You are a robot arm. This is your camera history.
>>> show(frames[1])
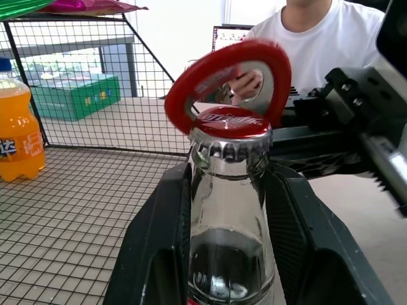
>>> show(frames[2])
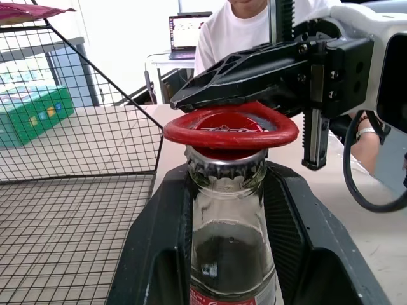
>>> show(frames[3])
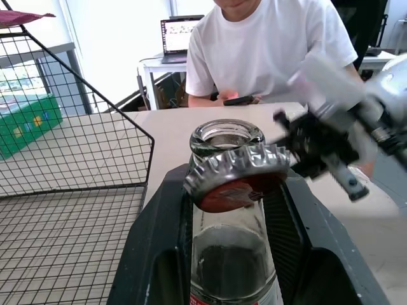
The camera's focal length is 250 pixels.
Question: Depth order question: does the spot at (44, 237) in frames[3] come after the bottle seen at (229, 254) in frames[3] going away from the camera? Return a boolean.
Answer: True

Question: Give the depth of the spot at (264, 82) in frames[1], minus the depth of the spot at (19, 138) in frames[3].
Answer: -38.7 centimeters.

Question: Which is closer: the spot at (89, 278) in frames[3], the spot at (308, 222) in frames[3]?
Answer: The spot at (308, 222) in frames[3].

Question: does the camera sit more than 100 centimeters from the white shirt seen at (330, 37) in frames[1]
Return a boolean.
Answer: False

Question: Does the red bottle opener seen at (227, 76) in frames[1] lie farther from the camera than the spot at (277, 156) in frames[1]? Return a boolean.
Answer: False

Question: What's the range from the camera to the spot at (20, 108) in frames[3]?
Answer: 47.0 centimeters.

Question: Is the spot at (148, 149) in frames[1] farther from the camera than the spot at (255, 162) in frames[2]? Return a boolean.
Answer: True

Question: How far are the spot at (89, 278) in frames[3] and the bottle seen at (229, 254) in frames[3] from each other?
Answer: 19.5 centimeters.

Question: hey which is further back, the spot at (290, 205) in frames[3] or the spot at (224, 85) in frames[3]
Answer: The spot at (224, 85) in frames[3].

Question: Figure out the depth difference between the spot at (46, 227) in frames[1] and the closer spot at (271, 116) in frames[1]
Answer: 17.7 centimeters.

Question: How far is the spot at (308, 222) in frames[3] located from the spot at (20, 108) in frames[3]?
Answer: 56.1 centimeters.

